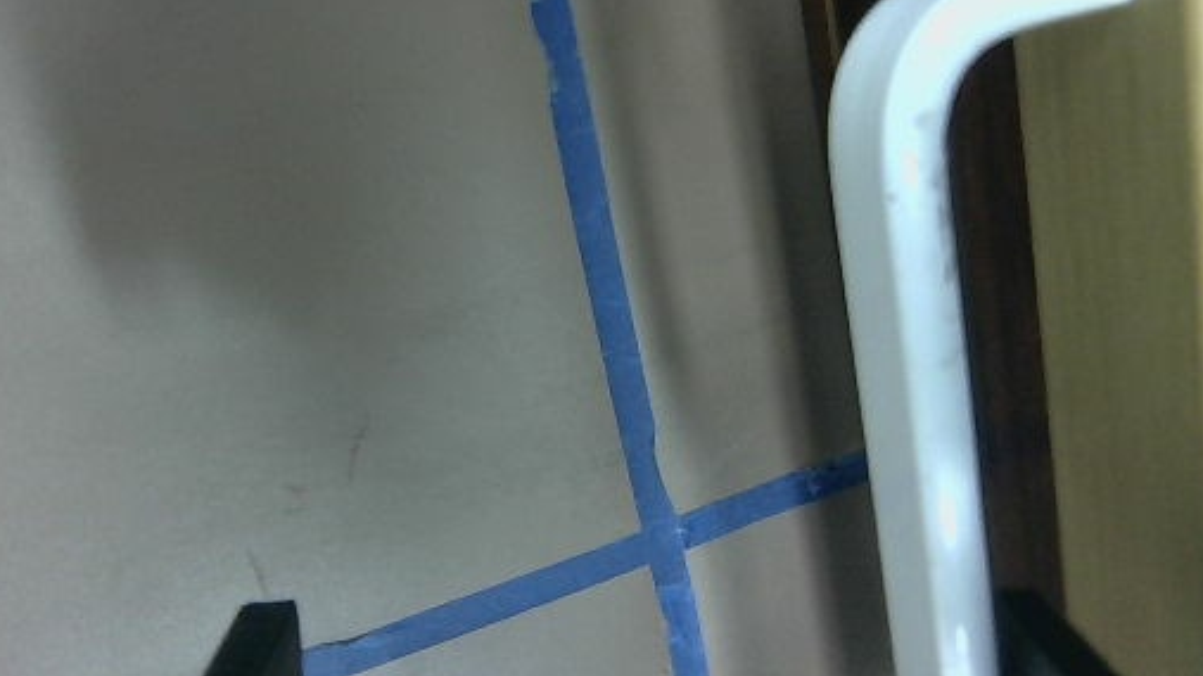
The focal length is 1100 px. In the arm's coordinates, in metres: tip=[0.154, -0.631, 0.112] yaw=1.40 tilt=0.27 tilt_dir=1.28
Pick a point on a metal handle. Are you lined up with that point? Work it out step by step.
Metal handle: at (919, 366)
Going straight down, the gripper lands at: (471, 395)
Offset right in the image ≈ 0.035 m
Offset up in the image ≈ 0.039 m
Image right, in the arm's axes = (cos(yaw), sin(yaw)) = (cos(1.40), sin(1.40)) = (0.170, 0.985)
Image up, in the arm's axes = (-sin(yaw), cos(yaw)) = (-0.985, 0.170)
Move = offset right · image right + offset up · image up = 0.035 · (0.170, 0.985) + 0.039 · (-0.985, 0.170) = (-0.032, 0.041) m
New position = tip + move = (0.154, -0.631) + (-0.032, 0.041) = (0.122, -0.590) m
Distance to move = √((-0.032)² + 0.041²) = 0.052 m
Lined up (within 0.02 m)? 0.052 ≥ 0.02, so no
